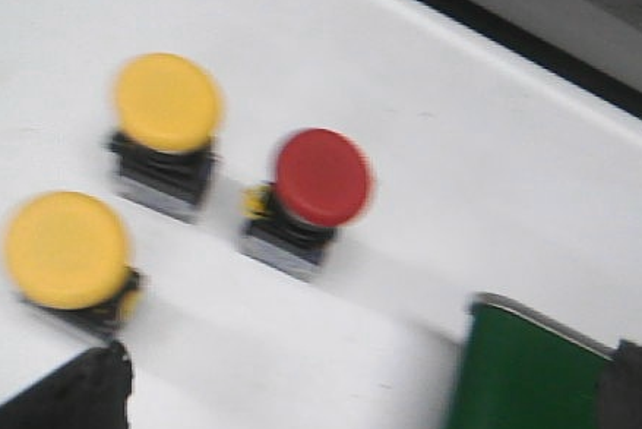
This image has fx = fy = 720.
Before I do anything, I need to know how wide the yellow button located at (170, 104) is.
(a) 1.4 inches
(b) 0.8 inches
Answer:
a
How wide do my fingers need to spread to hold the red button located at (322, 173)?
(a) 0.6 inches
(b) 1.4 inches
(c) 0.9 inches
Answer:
b
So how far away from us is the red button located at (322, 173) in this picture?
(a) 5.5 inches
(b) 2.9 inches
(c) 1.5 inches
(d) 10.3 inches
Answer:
d
